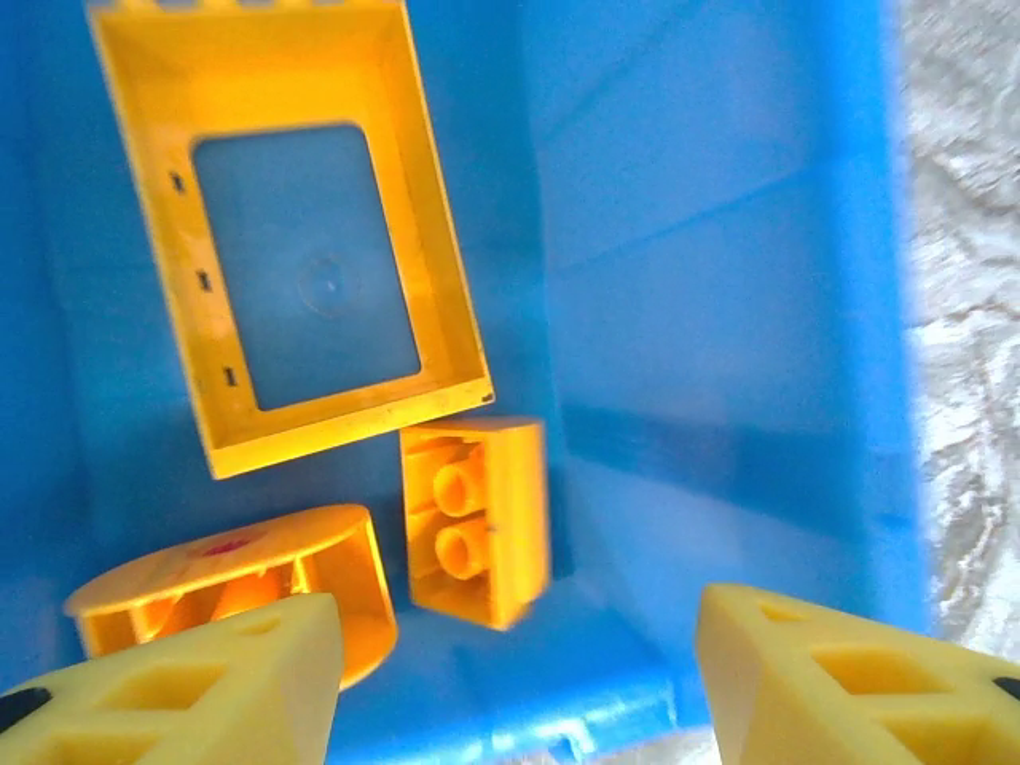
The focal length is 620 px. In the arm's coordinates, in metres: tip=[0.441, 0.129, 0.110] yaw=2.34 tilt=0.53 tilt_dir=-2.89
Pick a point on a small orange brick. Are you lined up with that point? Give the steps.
Small orange brick: at (474, 518)
Spot straight below the gripper: (444, 530)
Gap right in the image ≈ 0.007 m
Gap up in the image ≈ 0.003 m
Image right, in the arm's axes = (cos(yaw), sin(yaw)) = (cos(2.34), sin(2.34)) = (-0.696, 0.718)
Image up, in the arm's axes = (-sin(yaw), cos(yaw)) = (-0.718, -0.696)
Move = gap right × image right + gap up × image up = 0.007 × (-0.696, 0.718) + 0.003 × (-0.718, -0.696) = (-0.007, 0.003) m
Goal = tip + move = (0.441, 0.129) + (-0.007, 0.003) = (0.434, 0.132) m
Distance to move = √((-0.007)² + 0.003²) = 0.008 m
Lined up (within 0.02 m)? 0.008 < 0.02, so yes
